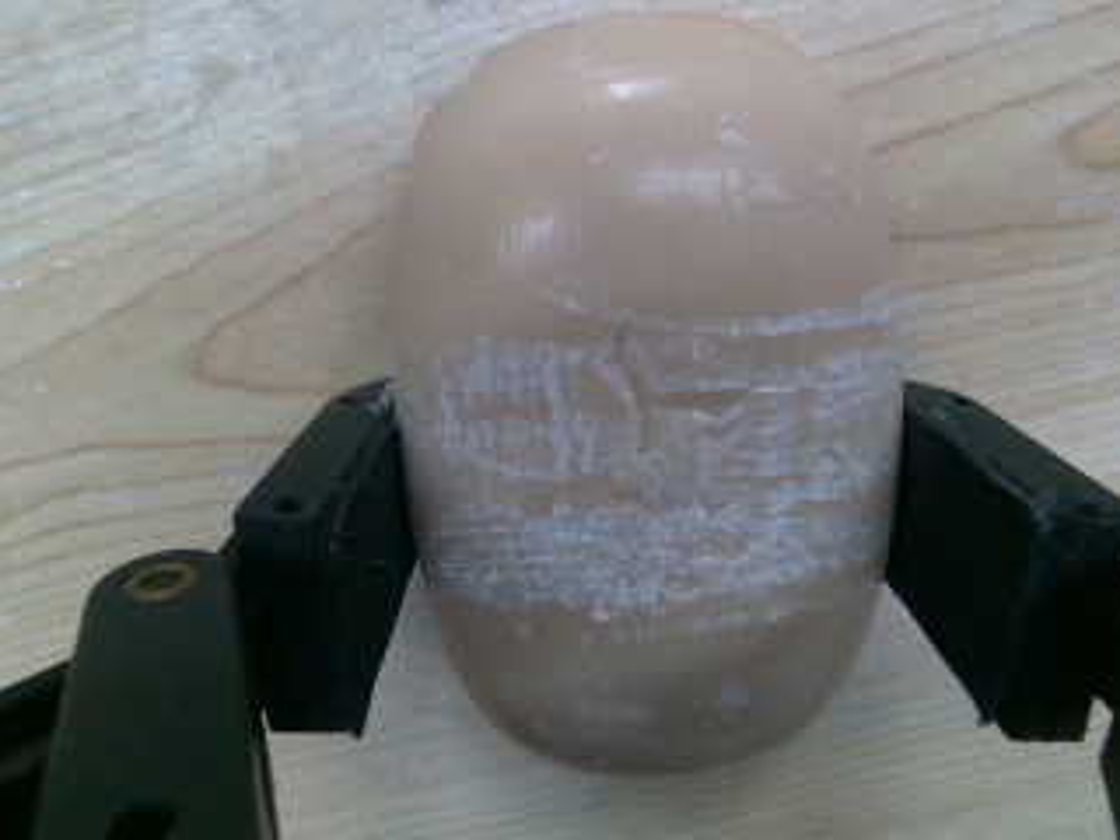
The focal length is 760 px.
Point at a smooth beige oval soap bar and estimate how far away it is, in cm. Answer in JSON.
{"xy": [652, 365], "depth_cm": 7.1}
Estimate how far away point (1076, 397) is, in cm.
10.6
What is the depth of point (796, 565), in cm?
7.7
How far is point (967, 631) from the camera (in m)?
0.076
